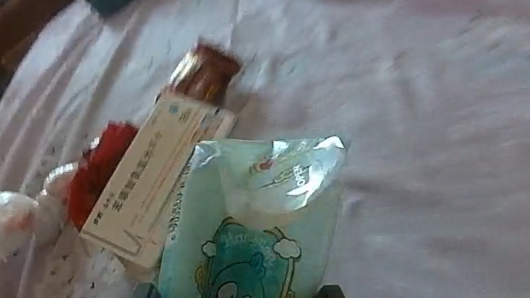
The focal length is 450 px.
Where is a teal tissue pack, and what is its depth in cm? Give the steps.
Pixel: (250, 288)
Edges: (163, 250), (322, 286)
Apparent size = √((322 − 163)² + (286 − 250)²) = 163 px
Actual size ≈ 4.4 cm
Depth = focal length × actual size / apparent size = 450 × 4.4 / 163 = 12.1 cm
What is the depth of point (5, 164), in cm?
51.0
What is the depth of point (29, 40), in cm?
108.9
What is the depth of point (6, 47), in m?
1.117
